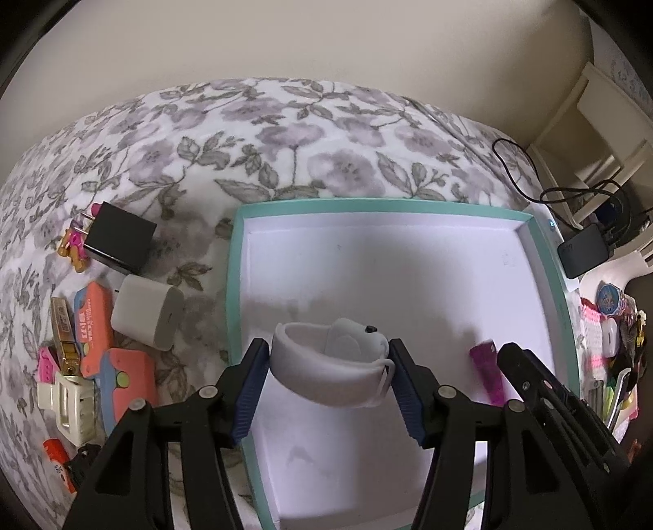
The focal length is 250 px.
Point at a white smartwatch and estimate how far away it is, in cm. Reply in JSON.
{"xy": [327, 367], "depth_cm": 9.3}
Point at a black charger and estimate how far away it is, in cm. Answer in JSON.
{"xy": [118, 240], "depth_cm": 12.7}
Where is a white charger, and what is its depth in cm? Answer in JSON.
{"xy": [147, 318], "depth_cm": 12.2}
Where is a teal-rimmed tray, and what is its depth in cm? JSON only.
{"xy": [235, 285], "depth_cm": 13.6}
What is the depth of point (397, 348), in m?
0.105
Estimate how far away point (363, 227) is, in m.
0.186
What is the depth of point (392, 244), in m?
0.185
